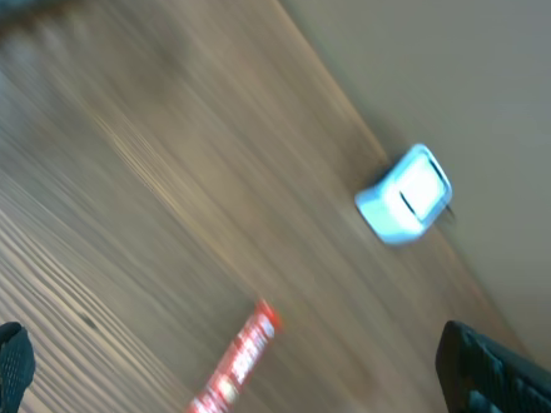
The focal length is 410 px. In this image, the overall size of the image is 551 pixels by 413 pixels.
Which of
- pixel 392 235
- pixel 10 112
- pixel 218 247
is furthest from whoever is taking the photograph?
pixel 392 235

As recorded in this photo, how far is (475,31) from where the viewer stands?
55.5cm

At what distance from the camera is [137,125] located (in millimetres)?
432

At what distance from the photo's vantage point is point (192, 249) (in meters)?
0.448

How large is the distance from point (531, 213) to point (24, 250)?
724 millimetres

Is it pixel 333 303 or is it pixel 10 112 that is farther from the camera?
pixel 333 303

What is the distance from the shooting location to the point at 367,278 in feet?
2.061

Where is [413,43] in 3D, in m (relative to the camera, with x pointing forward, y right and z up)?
(0.599, 0.197, 0.235)

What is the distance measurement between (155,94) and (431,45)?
0.393 metres

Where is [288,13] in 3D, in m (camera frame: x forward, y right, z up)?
(0.634, 0.020, 0.303)

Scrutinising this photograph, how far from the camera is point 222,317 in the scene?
45.7cm

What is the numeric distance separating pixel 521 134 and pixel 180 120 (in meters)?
0.487

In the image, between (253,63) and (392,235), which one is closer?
(253,63)

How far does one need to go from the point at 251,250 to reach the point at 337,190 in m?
0.191

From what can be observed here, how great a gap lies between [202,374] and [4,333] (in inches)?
14.91

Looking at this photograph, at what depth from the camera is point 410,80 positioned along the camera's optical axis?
63.7 cm

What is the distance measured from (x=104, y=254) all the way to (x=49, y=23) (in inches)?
9.62

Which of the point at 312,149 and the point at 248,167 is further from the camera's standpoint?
the point at 312,149

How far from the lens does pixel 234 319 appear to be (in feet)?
1.528

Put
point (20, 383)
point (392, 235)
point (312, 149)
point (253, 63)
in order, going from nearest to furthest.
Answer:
point (20, 383) → point (253, 63) → point (312, 149) → point (392, 235)

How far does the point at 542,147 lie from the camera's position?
615mm

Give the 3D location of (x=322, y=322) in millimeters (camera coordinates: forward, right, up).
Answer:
(553, 61, -154)

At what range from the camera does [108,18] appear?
434mm
